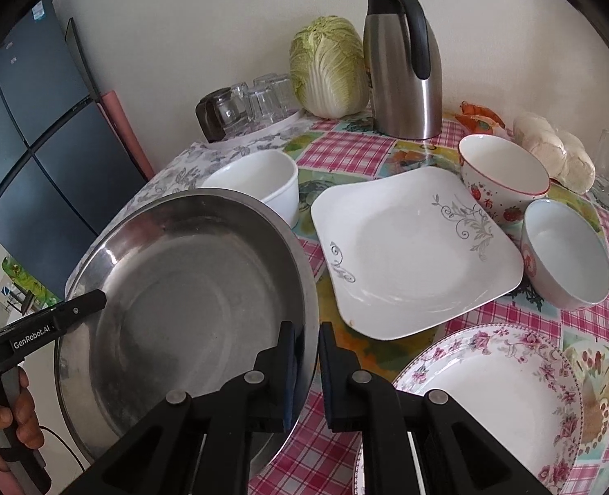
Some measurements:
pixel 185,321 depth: 16.2 cm
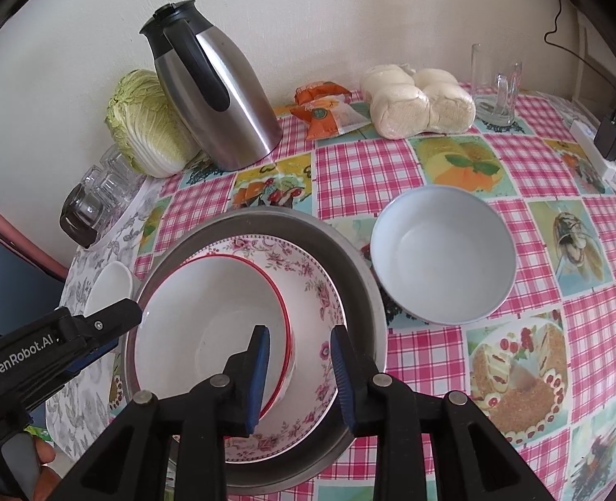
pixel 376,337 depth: 14.2 cm
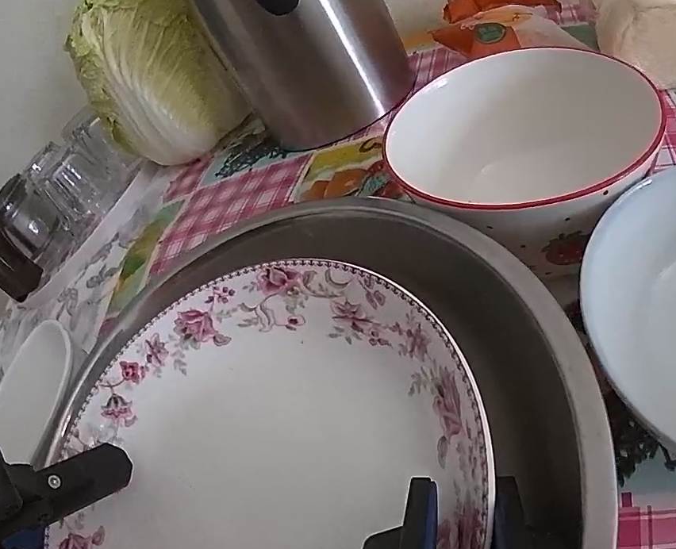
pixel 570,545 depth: 8.4 cm
